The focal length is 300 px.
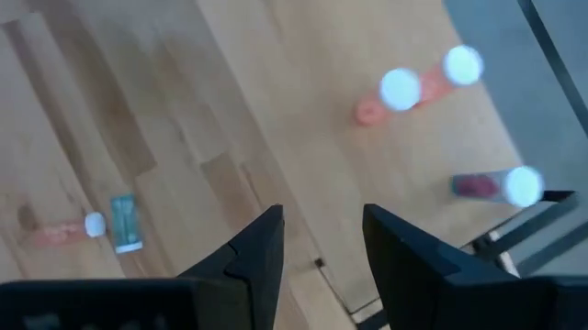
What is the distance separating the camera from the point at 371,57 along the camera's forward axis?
0.816 feet

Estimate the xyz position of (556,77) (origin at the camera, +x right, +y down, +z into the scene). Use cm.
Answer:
(117.6, -40.6, 135.4)

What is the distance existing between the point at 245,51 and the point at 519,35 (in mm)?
1611

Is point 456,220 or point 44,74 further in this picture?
point 44,74

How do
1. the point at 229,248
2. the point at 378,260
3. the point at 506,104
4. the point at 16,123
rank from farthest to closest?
the point at 506,104, the point at 16,123, the point at 378,260, the point at 229,248

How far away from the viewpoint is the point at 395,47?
9.93 inches

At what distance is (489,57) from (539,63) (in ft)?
0.843

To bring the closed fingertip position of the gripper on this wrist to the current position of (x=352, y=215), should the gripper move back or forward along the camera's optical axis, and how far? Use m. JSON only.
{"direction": "forward", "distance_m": 0.128}

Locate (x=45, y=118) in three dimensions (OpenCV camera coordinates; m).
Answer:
(-0.299, -0.055, 0.345)

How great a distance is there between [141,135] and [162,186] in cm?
6.8

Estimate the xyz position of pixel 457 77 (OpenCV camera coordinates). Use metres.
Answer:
(0.102, -0.057, 0.191)

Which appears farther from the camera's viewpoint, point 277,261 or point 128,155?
point 128,155

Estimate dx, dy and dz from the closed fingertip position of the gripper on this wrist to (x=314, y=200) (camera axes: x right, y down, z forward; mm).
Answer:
(1, 9, 125)

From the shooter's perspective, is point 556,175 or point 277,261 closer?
point 277,261

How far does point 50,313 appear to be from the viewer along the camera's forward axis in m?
0.036

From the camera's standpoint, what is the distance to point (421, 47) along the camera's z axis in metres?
0.255

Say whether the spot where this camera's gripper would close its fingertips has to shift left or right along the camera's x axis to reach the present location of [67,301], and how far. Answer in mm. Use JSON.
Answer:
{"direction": "left", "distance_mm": 38}

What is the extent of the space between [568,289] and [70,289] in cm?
5.9

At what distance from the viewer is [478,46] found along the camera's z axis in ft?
4.313

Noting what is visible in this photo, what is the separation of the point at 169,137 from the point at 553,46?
1.749m

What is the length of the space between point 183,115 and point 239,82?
0.542 feet

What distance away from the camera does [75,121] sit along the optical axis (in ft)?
1.148

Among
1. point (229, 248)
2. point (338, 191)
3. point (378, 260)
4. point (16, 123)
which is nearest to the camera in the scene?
point (229, 248)

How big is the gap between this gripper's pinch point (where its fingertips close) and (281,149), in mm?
131

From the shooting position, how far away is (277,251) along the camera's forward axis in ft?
0.281

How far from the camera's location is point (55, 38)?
35.4 cm

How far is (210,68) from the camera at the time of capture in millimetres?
376
